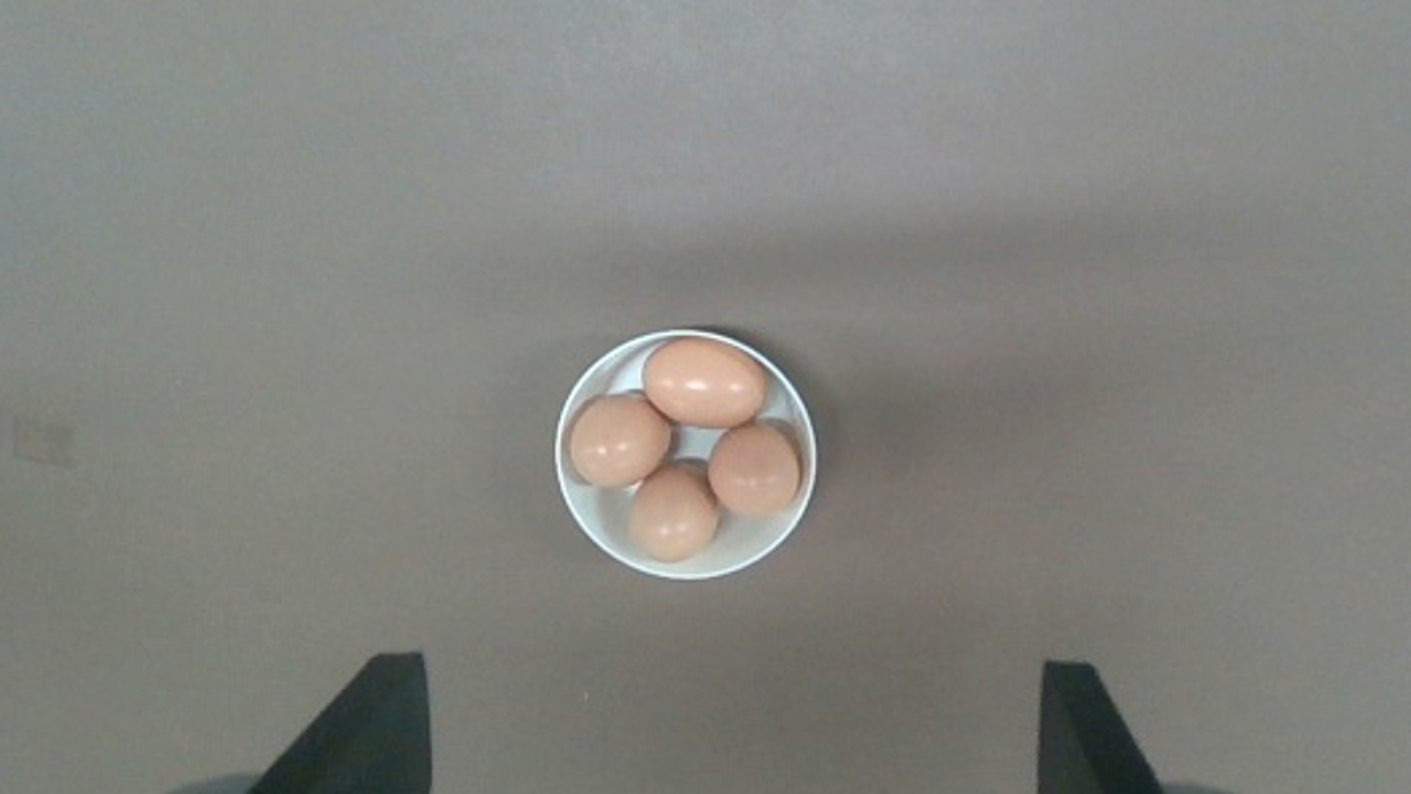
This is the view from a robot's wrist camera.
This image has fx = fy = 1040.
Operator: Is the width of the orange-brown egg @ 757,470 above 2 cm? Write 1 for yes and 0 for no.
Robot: 1
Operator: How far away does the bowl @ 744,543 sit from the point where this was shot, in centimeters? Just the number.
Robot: 49
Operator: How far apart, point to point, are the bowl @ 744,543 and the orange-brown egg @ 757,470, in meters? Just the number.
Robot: 0.04
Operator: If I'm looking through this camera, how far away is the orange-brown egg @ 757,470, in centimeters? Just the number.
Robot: 47
